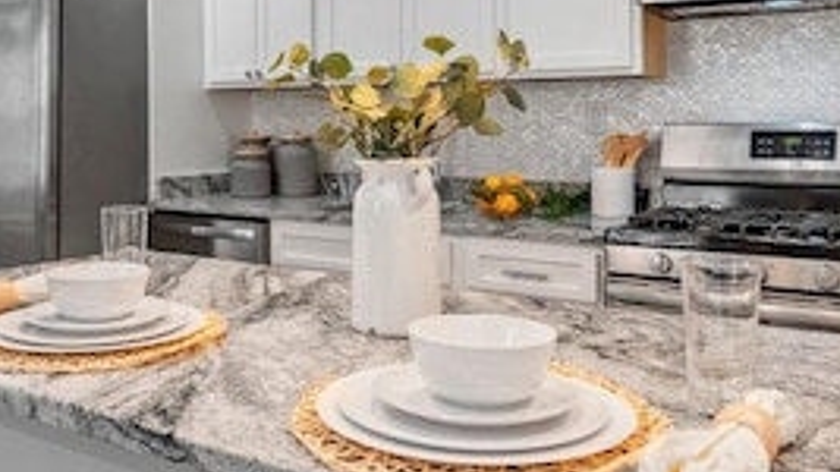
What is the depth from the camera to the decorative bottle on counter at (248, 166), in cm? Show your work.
Edges: (251, 134), (251, 198)
Actual size across the line of sight ≈ 27.5 cm
Size in pixels = 198 - 134 = 64 px
Focal length ≈ 930 px
Depth = focal length · actual size / size in pixels = 930 · 27.5 / 64 = 399.6 cm
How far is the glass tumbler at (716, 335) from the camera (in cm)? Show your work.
Edges: (719, 255), (719, 411)
Actual size across the line of sight ≈ 16.8 cm
Size in pixels = 411 - 255 = 156 px
Depth = focal length · actual size / size in pixels = 930 · 16.8 / 156 = 100.2 cm
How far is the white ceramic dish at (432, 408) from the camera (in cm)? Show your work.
Edges: (376, 394), (576, 403)
Actual size across the line of sight ≈ 20.5 cm
Size in pixels = √((576 - 376)² + (403 - 394)²) = 200 px
Depth = focal length · actual size / size in pixels = 930 · 20.5 / 200 = 95.3 cm
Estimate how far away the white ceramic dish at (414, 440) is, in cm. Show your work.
Edges: (315, 404), (638, 424)
Actual size across the line of sight ≈ 32.4 cm
Size in pixels = √((638 - 315)² + (424 - 404)²) = 324 px
Depth = focal length · actual size / size in pixels = 930 · 32.4 / 324 = 93.0 cm
